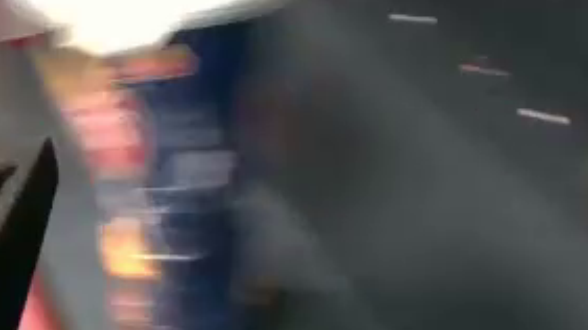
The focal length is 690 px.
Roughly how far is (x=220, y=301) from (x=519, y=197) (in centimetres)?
24.2

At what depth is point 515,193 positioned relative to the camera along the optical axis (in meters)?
0.43

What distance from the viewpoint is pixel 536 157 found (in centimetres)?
42.4

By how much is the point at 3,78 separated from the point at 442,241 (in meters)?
0.31

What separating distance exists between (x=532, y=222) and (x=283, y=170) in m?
0.15

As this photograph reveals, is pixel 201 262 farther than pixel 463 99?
No

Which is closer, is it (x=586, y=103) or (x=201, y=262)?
(x=201, y=262)

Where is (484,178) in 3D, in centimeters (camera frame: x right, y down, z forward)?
(12.1, 0.9, 44.2)

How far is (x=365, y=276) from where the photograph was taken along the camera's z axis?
379 mm

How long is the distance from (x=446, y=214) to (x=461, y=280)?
0.05 meters

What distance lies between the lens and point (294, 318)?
0.35 meters

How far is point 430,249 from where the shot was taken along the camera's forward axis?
1.304ft

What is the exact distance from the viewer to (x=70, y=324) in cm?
33.6

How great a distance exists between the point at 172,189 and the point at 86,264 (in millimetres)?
170

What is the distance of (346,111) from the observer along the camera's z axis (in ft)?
1.56

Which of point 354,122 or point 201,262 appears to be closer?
point 201,262

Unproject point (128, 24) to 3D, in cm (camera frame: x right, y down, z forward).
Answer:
(-4.2, -3.6, 17.3)

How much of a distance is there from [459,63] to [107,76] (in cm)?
31.6

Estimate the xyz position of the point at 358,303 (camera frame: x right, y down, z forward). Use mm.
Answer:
(34, 74, 365)

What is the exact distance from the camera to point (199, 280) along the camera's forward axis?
24.9cm

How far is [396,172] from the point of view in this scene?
17.27 inches
